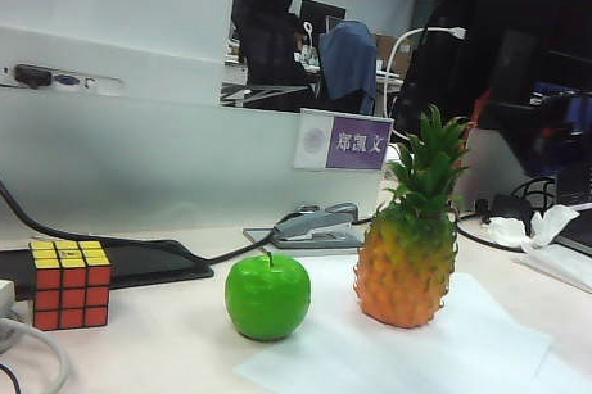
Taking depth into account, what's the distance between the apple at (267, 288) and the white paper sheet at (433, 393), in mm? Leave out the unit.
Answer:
169
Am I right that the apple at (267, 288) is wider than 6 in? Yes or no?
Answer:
no
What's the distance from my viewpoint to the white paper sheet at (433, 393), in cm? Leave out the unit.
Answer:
50.1
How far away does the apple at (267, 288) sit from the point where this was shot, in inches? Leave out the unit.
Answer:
19.9
